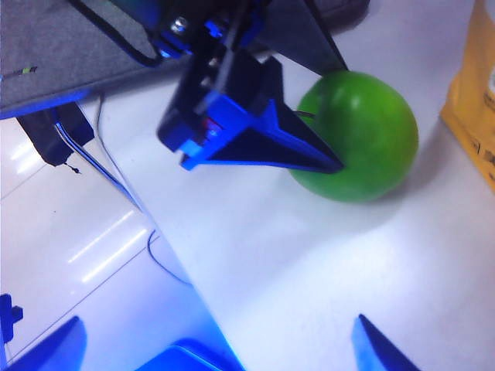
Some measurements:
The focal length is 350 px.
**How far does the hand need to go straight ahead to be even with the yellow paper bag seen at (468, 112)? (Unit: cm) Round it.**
14 centimetres.

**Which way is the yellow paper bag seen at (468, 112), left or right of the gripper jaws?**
Right.

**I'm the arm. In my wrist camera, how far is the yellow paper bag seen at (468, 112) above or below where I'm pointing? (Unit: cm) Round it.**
Up by 1 centimetre.

